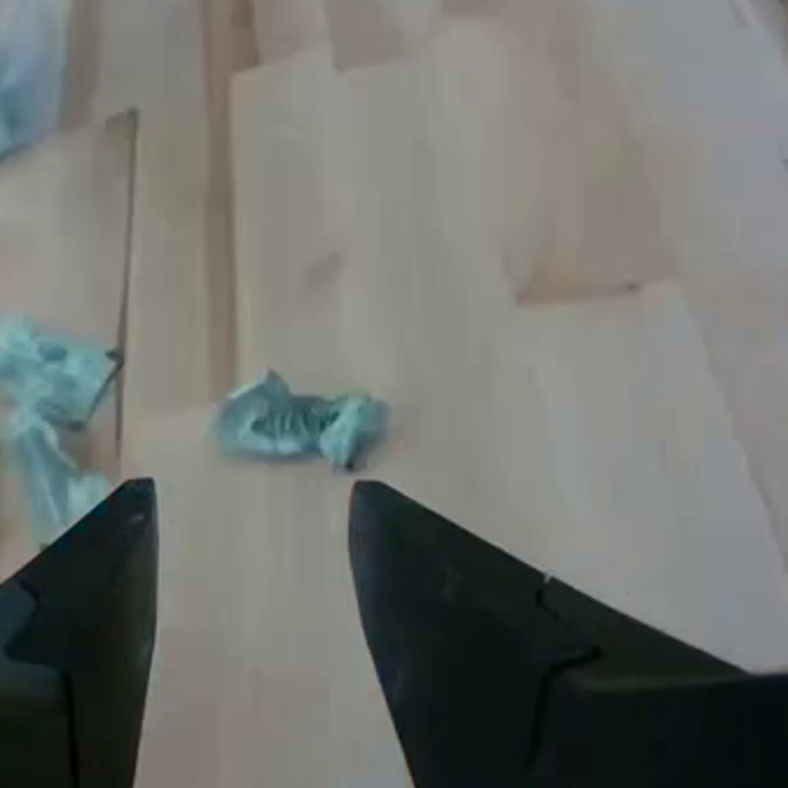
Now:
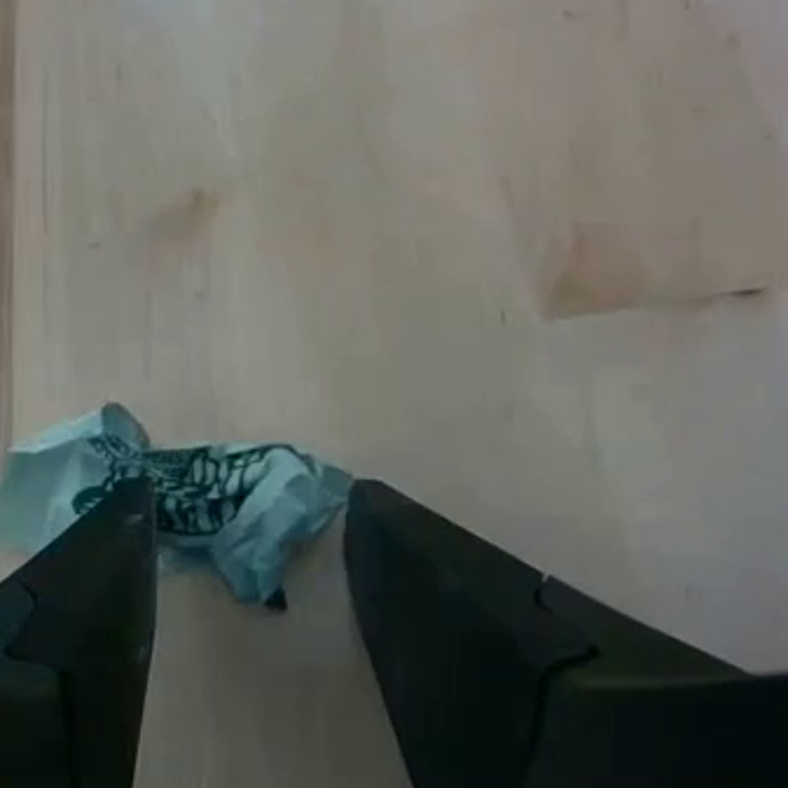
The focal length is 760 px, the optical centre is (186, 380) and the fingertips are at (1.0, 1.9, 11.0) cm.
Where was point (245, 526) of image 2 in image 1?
[336, 430]
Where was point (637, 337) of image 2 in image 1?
[565, 316]
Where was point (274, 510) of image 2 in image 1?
[349, 423]
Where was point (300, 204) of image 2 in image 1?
[385, 256]
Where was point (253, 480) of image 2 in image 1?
[340, 409]
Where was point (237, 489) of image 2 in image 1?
[333, 414]
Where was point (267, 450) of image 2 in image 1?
[347, 396]
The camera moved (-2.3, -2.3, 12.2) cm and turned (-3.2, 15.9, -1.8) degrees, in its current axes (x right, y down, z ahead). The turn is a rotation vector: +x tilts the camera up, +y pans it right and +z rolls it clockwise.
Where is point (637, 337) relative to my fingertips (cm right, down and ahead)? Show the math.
Match in image 1: (565, 316)
Lens distortion: small
With the camera's turn undone = (565, 316) rotated by (3.2, -15.9, 1.8) degrees = (332, 288)
Parallax in x = 332 − 637 = -305 px
Pixels from centre = 332 − 186 = 146 px
Depth = (focal length × move right − pixels from centre × move ahead) ÷ parallax = (760 × (-2.3) − 146 × 12.2) ÷ (-305) = (-1748 − 1781.2) ÷ (-305) = -3529.2 ÷ (-305) = 11.6 cm
Right of the camera = (x − centre x) × depth ÷ focal length = (637 − 186) × 11.6 ÷ 760 = 6.9 cm
Down from the camera = (y − centre y) × depth ÷ focal length = (337 − 380) × 11.6 ÷ 760 = -0.7 cm
From the fingertips = (right, down, depth) − fingertips = (6.9, -0.7, 11.6) − (1.0, 1.9, 11.0) = (5.9, -2.6, 0.6) cm
Would the fingertips close on that exact spot? no
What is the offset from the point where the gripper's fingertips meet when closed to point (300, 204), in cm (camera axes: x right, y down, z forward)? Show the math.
Match in image 1: (385, 256)
Lens distortion: small
With the camera's turn undone = (385, 256) rotated by (3.2, -15.9, 1.8) degrees = (175, 220)
Parallax in x = 175 − 300 = -125 px
Pixels from centre = 175 − 186 = -11 px
Depth = (focal length × move right − pixels from centre × move ahead) ÷ parallax = (760 × (-2.3) − (-11) × 12.2) ÷ (-125) = (-1748 − (-134.2)) ÷ (-125) = -1613.8 ÷ (-125) = 12.9 cm
Right of the camera = (x − centre x) × depth ÷ focal length = (300 − 186) × 12.9 ÷ 760 = 1.9 cm
Down from the camera = (y − centre y) × depth ÷ focal length = (204 − 380) × 12.9 ÷ 760 = -3.0 cm
From the fingertips = (right, down, depth) − fingertips = (1.9, -3.0, 12.9) − (1.0, 1.9, 11.0) = (0.9, -4.9, 1.9) cm
Would the fingertips close on that exact spot? no
